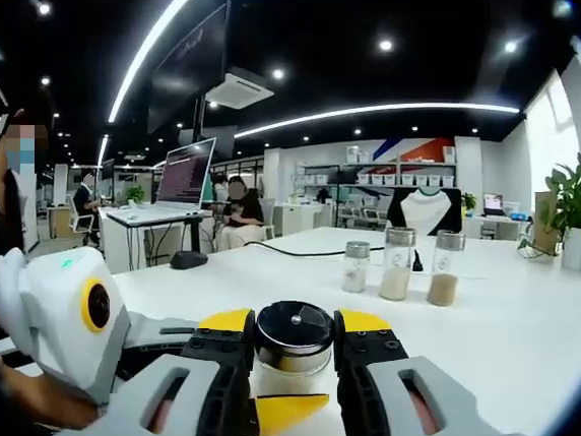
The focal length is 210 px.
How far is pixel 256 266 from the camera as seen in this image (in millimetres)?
511

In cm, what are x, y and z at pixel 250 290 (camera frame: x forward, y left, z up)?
(37.6, 7.4, -13.3)

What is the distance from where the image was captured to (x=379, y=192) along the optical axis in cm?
472.1

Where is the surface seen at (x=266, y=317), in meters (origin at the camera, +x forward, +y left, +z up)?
(0.103, 0.013, -0.052)

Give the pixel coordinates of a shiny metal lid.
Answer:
[294, 328]

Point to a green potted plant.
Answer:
(577, 206)

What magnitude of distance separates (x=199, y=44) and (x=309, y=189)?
210.08 inches

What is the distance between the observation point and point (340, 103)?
3.775 meters

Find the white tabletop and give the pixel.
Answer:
(500, 326)

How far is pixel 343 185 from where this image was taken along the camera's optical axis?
3756 millimetres

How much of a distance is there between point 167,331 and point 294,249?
0.576 metres

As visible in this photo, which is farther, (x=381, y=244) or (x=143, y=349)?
(x=381, y=244)

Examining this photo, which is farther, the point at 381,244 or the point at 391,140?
the point at 391,140

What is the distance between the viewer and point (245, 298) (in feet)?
1.122

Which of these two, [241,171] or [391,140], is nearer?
[391,140]

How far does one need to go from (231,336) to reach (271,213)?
245.5 centimetres

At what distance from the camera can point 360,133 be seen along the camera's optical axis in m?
5.125

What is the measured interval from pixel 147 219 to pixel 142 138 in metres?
5.763

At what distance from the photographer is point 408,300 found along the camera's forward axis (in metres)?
0.309

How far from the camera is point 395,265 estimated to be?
313 millimetres
